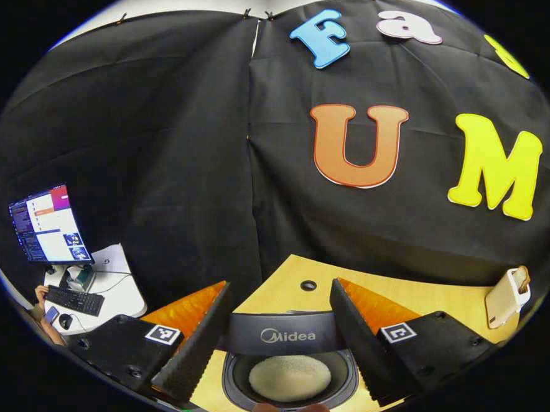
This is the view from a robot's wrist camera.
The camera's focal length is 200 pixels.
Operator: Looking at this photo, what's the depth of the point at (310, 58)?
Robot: 50.7 centimetres
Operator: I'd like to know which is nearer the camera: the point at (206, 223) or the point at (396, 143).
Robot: The point at (396, 143)
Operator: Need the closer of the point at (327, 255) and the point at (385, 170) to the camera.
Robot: The point at (385, 170)
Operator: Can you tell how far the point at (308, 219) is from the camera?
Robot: 68.9 centimetres
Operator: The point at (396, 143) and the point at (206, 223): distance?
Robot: 75.4 centimetres
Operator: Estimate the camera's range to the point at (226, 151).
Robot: 72.8 centimetres
